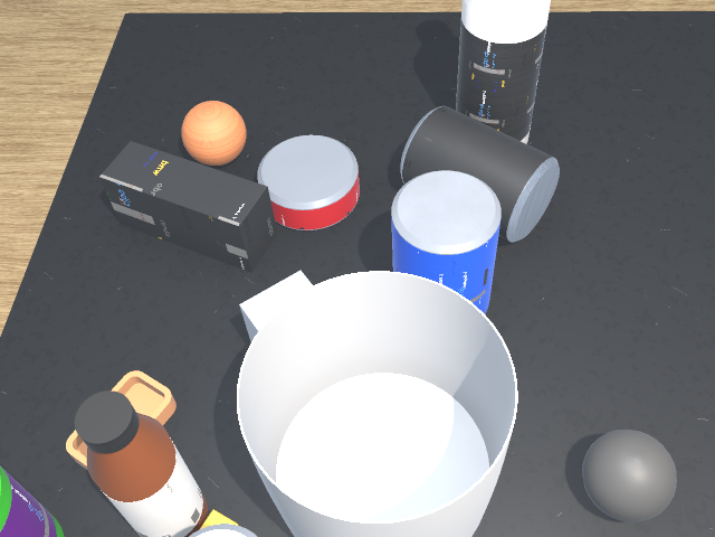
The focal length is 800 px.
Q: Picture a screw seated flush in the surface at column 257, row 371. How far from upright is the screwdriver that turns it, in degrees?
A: 89
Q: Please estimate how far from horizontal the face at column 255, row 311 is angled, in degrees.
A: 1
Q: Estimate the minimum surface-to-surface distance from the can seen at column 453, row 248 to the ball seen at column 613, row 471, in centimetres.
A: 13
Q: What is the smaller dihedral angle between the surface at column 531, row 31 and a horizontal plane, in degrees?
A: 90
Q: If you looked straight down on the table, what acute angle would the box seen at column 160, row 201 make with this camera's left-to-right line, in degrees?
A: 26
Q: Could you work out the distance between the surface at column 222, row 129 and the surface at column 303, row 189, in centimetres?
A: 9
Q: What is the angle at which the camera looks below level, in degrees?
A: 54
